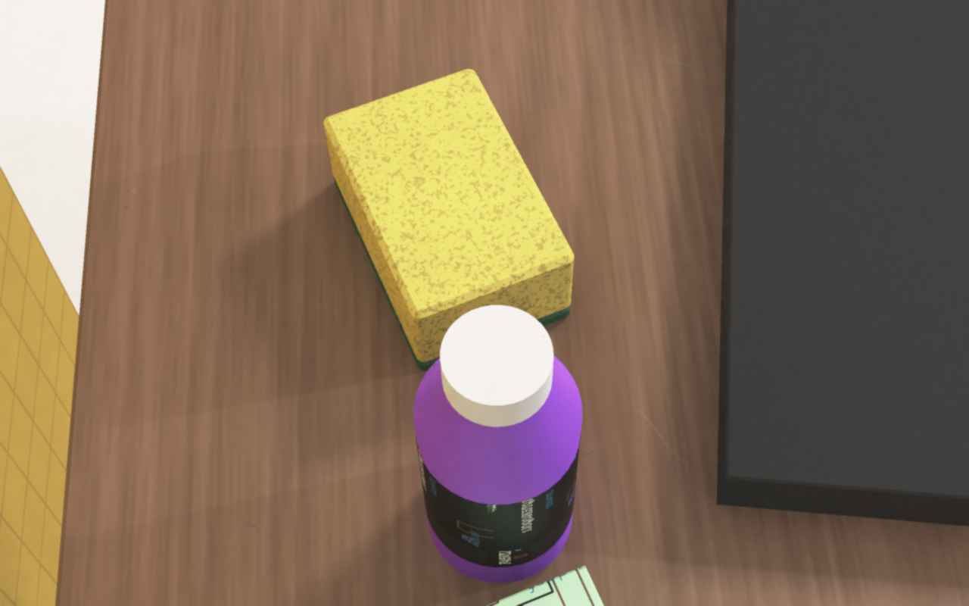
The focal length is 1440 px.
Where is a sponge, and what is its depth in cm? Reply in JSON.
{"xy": [447, 210], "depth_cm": 49.1}
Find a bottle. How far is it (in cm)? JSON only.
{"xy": [498, 446], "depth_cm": 39.1}
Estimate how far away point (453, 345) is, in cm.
38.3
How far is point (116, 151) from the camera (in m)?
0.56
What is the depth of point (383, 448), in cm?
49.1
